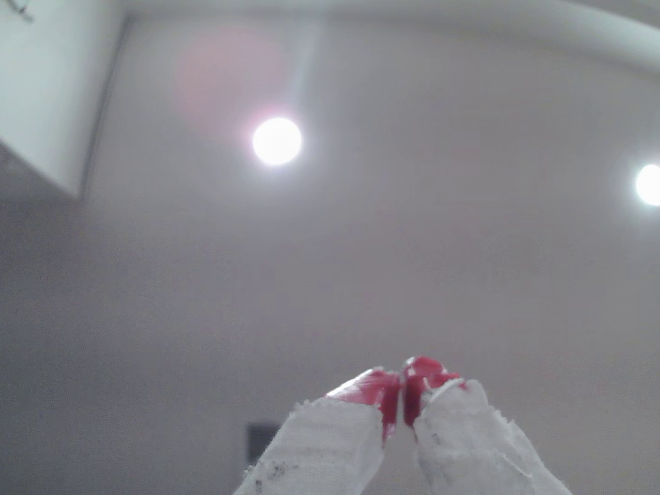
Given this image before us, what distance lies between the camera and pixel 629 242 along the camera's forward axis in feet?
4.645

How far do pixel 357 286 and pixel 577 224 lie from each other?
629 mm

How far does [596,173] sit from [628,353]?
52.4 cm

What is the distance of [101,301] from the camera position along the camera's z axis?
139.8 cm

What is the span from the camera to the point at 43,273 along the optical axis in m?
1.417

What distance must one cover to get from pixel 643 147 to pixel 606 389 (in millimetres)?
752

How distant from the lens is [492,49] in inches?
60.94

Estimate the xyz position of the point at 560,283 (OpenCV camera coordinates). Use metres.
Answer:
(0.606, 0.094, 1.392)

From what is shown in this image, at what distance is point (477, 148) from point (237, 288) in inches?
28.90

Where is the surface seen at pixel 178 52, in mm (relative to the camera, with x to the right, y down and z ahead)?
(-459, -586, 1551)

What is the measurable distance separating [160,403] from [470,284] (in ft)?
2.779

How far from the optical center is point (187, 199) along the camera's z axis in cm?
145.2

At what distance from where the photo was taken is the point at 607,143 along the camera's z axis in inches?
58.41

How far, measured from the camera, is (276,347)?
1365 mm

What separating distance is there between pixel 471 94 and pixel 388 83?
0.238m

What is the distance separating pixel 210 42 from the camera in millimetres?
1557

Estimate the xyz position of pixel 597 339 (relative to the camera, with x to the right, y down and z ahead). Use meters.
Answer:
(0.715, 0.247, 1.356)

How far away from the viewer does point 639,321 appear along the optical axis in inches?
53.81
